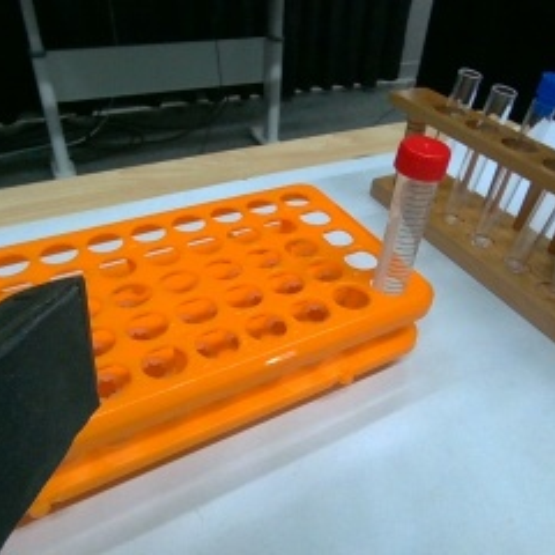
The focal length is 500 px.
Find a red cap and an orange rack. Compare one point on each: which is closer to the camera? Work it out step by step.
Red cap: at (422, 158), depth ~ 19.4 cm
Orange rack: at (246, 322), depth ~ 21.7 cm
Comparison: 19.4 < 21.7
Closer to the camera: red cap
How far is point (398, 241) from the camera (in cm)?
21.9
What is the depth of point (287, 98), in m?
2.38
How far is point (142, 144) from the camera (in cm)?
187.5
